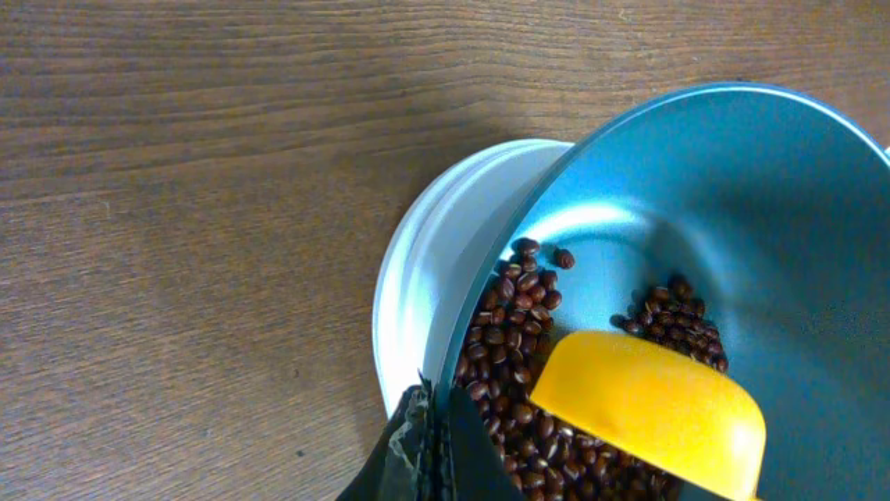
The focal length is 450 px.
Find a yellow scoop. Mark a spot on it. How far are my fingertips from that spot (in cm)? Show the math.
Where the fingertips would meet: at (441, 411), depth ≈ 9.5 cm
Yellow scoop: at (647, 398), depth ≈ 12.1 cm
Forward = object depth - fingertip depth = 12.1 - 9.5 = 2.6 cm
Right of the fingertips ≈ 5.5 cm
Down from the fingertips ≈ 0.6 cm
Distance = √(forward² + right² + down²) = √(2.6² + 5.5² + 0.6²) = 6.1 cm
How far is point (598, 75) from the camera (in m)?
0.236
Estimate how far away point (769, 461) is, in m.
0.172
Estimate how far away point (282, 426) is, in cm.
16.8
